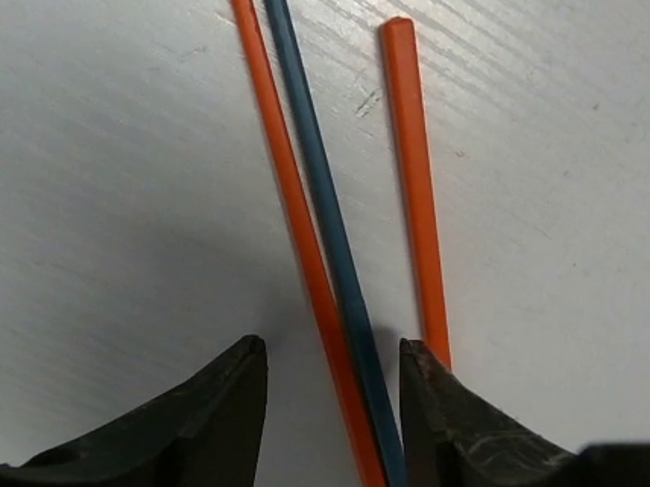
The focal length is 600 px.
Find the distance between the spot at [442, 481] and the camera.
Answer:
7.3 centimeters.
the spot at [371, 49] or the spot at [348, 436] nearer to camera
Answer:
The spot at [371, 49].
distance from camera to the spot at [407, 178]?
Answer:
14.4 centimeters.
How much is the distance from the spot at [152, 97] to the spot at [442, 481]?
Answer:
10.3 centimeters.
How far does the spot at [152, 97] lie from the point of view of this shot?
Answer:
13.5 centimeters.
The spot at [359, 152] is how far from the camera?
Answer:
14.4 centimeters.
